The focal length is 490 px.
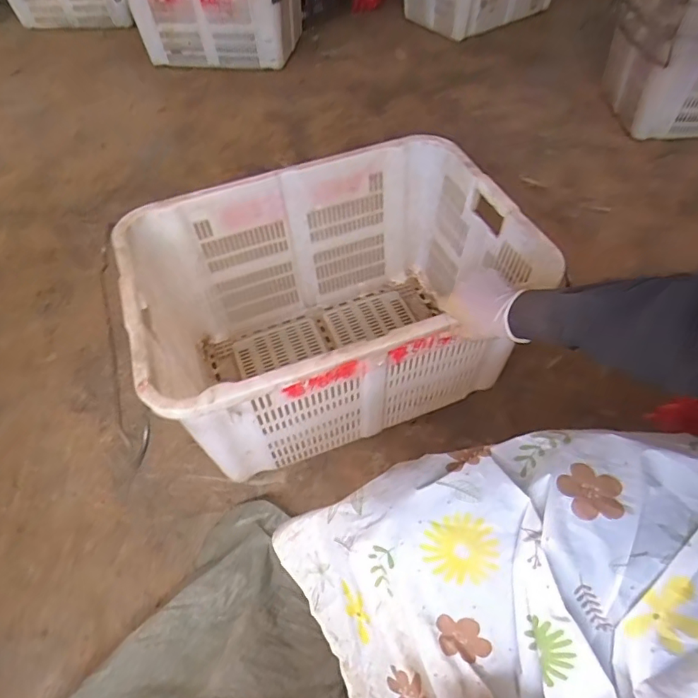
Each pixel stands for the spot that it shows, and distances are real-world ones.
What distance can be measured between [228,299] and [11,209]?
2.891ft

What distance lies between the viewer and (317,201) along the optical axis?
3.377 feet

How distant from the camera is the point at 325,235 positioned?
1089 millimetres

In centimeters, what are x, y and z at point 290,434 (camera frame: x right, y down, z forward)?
(-10.0, 14.6, 84.3)

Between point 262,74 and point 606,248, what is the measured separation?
147.7cm

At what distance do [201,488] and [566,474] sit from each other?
28.05 inches

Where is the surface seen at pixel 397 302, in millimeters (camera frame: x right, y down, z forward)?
(117, -111, 1179)

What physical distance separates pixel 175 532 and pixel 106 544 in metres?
0.12

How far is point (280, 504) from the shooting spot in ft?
3.04

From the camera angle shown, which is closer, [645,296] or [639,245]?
[645,296]

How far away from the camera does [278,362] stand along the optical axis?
1.10 m

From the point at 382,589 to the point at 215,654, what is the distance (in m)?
0.44

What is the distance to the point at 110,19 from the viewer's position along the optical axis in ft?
7.38

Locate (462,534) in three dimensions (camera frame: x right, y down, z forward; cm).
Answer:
(10.1, 16.4, 43.6)

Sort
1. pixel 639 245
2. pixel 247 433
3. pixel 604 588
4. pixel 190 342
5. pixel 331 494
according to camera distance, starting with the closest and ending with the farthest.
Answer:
pixel 604 588 → pixel 247 433 → pixel 331 494 → pixel 190 342 → pixel 639 245

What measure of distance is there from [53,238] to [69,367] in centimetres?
48.9

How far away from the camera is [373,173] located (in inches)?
40.32

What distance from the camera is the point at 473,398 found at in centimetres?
101.5

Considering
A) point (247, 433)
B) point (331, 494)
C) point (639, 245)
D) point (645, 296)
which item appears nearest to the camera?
point (645, 296)

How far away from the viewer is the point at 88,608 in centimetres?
82.3

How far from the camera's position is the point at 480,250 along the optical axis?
0.97m

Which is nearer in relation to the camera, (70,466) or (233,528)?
(233,528)

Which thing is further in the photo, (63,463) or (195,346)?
(195,346)
